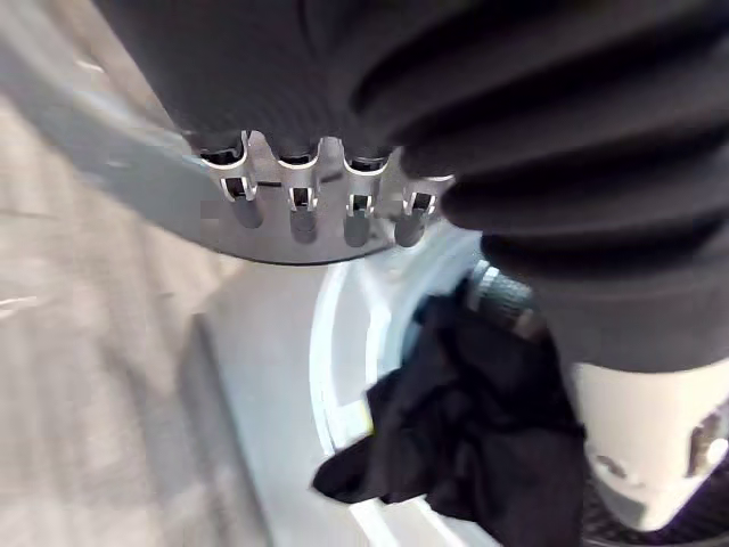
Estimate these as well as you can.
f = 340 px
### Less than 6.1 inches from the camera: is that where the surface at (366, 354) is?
Nope

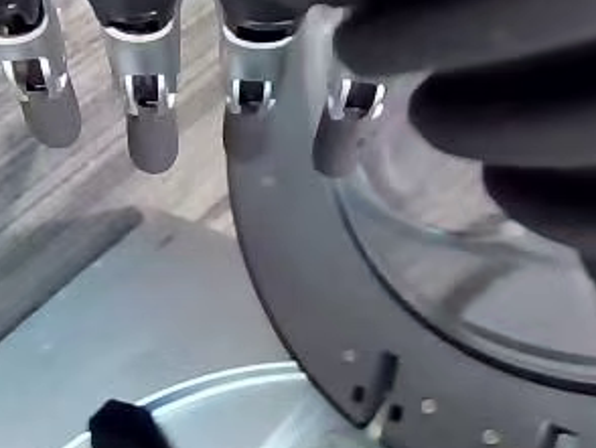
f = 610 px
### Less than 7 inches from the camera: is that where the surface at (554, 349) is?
Nope

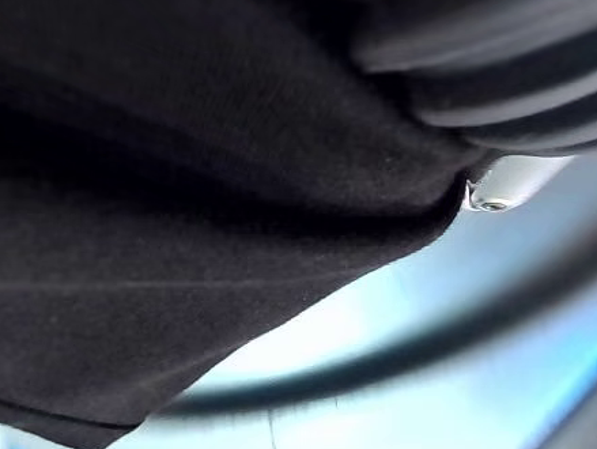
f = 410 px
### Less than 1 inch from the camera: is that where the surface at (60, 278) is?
Nope

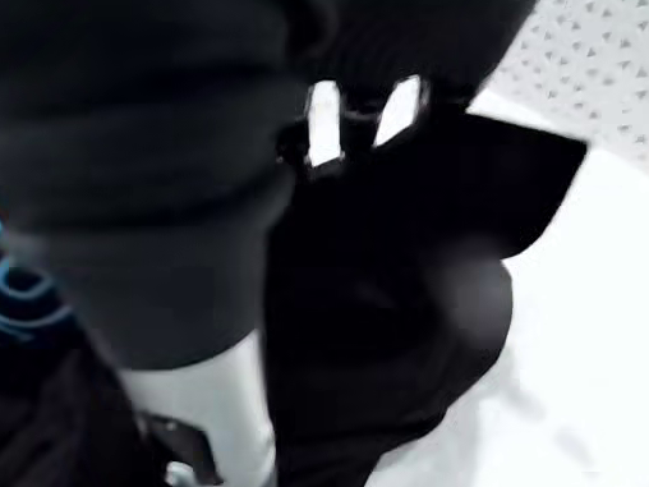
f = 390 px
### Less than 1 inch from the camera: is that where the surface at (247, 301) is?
Nope

